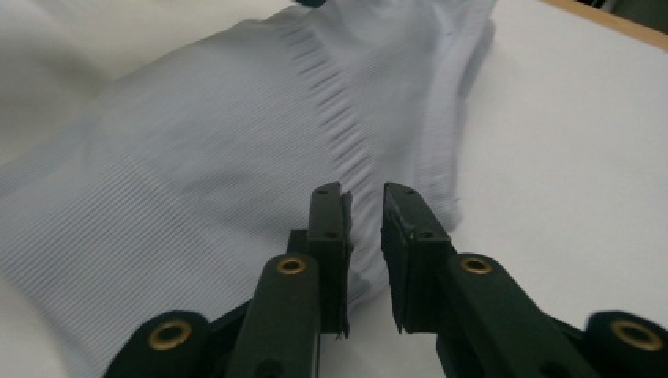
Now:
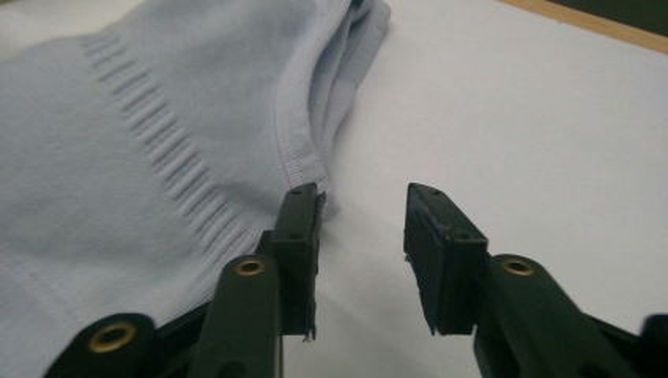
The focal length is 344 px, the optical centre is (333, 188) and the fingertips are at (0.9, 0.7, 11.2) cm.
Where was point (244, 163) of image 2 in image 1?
[393, 174]
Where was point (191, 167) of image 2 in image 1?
[360, 169]
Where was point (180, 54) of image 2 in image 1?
[360, 58]
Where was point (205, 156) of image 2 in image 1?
[371, 162]
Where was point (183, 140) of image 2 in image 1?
[358, 143]
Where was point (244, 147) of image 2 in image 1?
[398, 158]
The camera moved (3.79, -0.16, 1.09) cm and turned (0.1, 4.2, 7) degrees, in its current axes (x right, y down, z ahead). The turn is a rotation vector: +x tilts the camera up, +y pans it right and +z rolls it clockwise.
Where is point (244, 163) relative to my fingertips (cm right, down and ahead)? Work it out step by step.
Same point in image 1: (393, 174)
Lens distortion: small
With the camera's turn undone = (393, 174) rotated by (-0.1, -4.2, -7) degrees = (365, 169)
Shift in x = 365 - 244 = 121 px
Pixels from centre = 365 - 333 = 32 px
Depth = (focal length × move right - pixels from centre × move ahead) / shift = (344 × 3.79 - 32 × 1.09) / 121 = (1303.76 - 34.88) / 121 = 1268.88 / 121 = 10.5 cm
Right of the camera = (x - centre x) × depth / focal length = (244 - 333) × 10.5 / 344 = -2.7 cm
Down from the camera = (y - centre y) × depth / focal length = (163 - 188) × 10.5 / 344 = -0.8 cm
Offset = (right, down, depth) - fingertips = (-2.7, -0.8, 10.5) - (0.9, 0.7, 11.2) = (-3.6, -1.5, -0.7) cm
Between the fingers? maybe
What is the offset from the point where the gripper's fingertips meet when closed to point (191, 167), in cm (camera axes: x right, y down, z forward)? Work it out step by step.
Same point in image 1: (360, 169)
Lens distortion: small
With the camera's turn undone = (360, 169) rotated by (-0.1, -4.2, -7) degrees = (332, 168)
Shift in x = 332 - 191 = 141 px
Pixels from centre = 332 - 333 = -1 px
Depth = (focal length × move right - pixels from centre × move ahead) / shift = (344 × 3.79 - (-1) × 1.09) / 141 = (1303.76 - (-1.09)) / 141 = 1304.85 / 141 = 9.3 cm
Right of the camera = (x - centre x) × depth / focal length = (191 - 333) × 9.3 / 344 = -3.8 cm
Down from the camera = (y - centre y) × depth / focal length = (167 - 188) × 9.3 / 344 = -0.6 cm
Offset = (right, down, depth) - fingertips = (-3.8, -0.6, 9.3) - (0.9, 0.7, 11.2) = (-4.7, -1.3, -1.9) cm
Between the fingers? maybe
